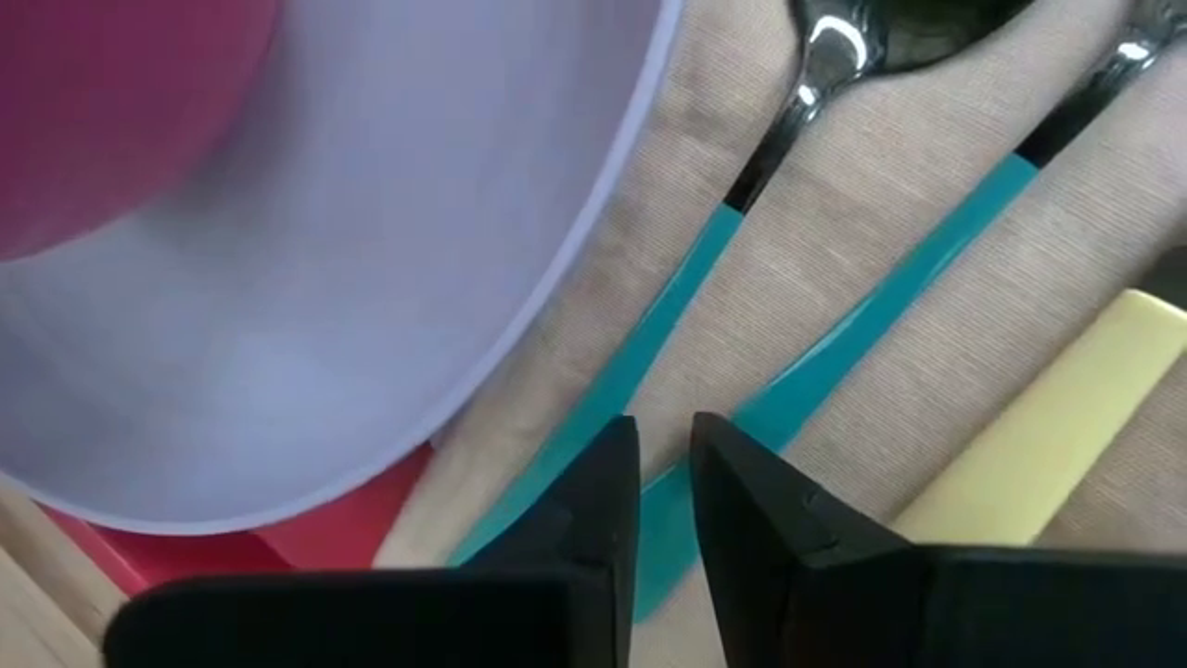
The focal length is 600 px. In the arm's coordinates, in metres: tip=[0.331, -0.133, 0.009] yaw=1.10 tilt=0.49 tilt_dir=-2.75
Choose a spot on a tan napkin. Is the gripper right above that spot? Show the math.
Tan napkin: at (900, 149)
Going straight down, the gripper lands at: (670, 434)
Gap right in the picture ≈ 0.038 m
Gap up in the picture ≈ 0.051 m
Picture right, in the arm's axes = (cos(yaw), sin(yaw)) = (cos(1.10), sin(1.10)) = (0.454, 0.891)
Picture up, in the arm's axes = (-sin(yaw), cos(yaw)) = (-0.891, 0.454)
Move = gap right * picture right + gap up * picture up = 0.038 * (0.454, 0.891) + 0.051 * (-0.891, 0.454) = (-0.028, 0.057) m
Goal = tip + move = (0.331, -0.133) + (-0.028, 0.057) = (0.303, -0.076) m
Length of the move = sqrt((-0.028)^2 + 0.057^2) = 0.064 m
Lined up (within 0.02 m)? 0.064 >= 0.02, so no
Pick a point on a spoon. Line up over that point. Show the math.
Spoon: at (867, 38)
Going straight down, the gripper lands at: (670, 434)
Gap right in the picture ≈ 0.033 m
Gap up in the picture ≈ 0.067 m
Picture right, in the arm's axes = (cos(yaw), sin(yaw)) = (cos(1.10), sin(1.10)) = (0.454, 0.891)
Picture up, in the arm's axes = (-sin(yaw), cos(yaw)) = (-0.891, 0.454)
Move = gap right * picture right + gap up * picture up = 0.033 * (0.454, 0.891) + 0.067 * (-0.891, 0.454) = (-0.045, 0.060) m
Goal = tip + move = (0.331, -0.133) + (-0.045, 0.060) = (0.286, -0.073) m
Length of the move = sqrt((-0.045)^2 + 0.060^2) = 0.075 m
Lined up to begin with (within 0.02 m)? 0.075 >= 0.02, so no
